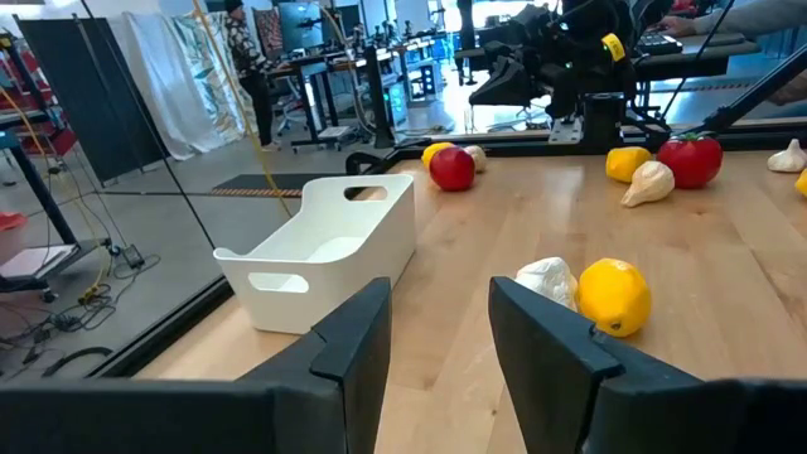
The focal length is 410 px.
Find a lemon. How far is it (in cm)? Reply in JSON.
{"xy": [612, 288], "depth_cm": 29.5}
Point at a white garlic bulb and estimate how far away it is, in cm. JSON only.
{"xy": [545, 276], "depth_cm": 30.3}
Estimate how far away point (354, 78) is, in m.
4.618
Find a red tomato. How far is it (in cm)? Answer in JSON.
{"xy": [690, 153], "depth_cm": 48.6}
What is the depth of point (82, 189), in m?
4.066
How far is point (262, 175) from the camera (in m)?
3.959
